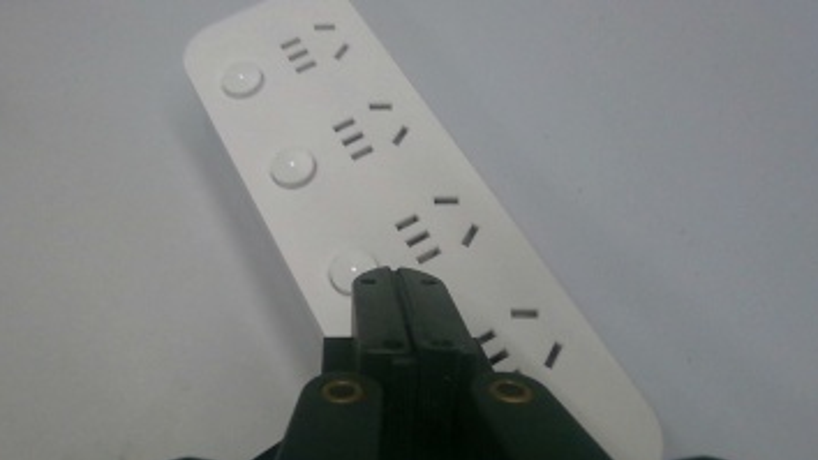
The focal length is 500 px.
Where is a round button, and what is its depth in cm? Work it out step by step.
Location: (294, 165)
Opposite edges: (271, 168), (315, 168)
Size in pixels = 315 - 271 = 44 px
True size ≈ 1.4 cm
Depth = focal length · true size / size in pixels = 500 · 1.4 / 44 = 15.9 cm
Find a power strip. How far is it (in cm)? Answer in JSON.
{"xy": [370, 195], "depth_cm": 15.6}
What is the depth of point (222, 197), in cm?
19.7
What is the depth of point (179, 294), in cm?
18.3
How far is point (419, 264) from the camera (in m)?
0.147
